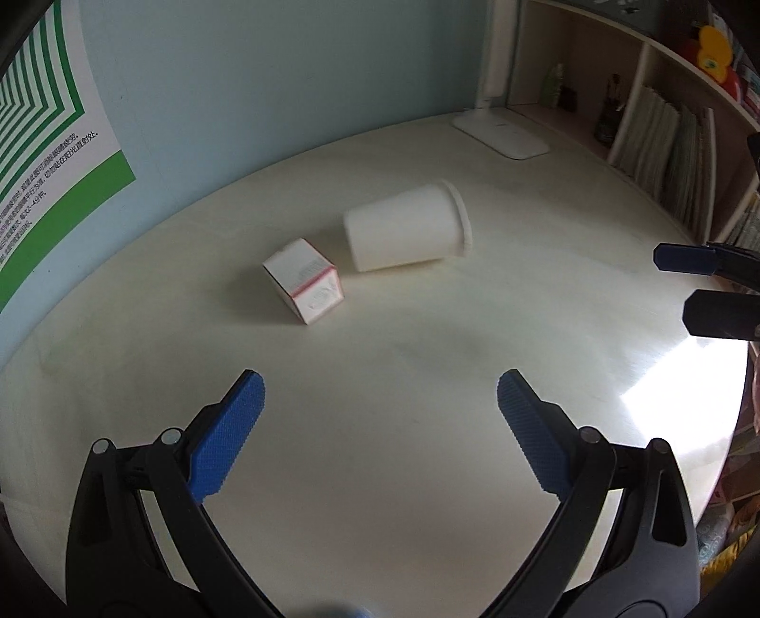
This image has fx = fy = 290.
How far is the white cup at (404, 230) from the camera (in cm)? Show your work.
Real size ≈ 8.5 cm
Edge pixels: (349, 245), (466, 214)
Apparent size = sqrt((466 - 349)^2 + (245 - 214)^2) = 121 px
Depth = focal length * real size / apparent size = 290 * 8.5 / 121 = 20.4 cm
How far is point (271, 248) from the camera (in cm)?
25.3
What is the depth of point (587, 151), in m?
0.399
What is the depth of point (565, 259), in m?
0.245
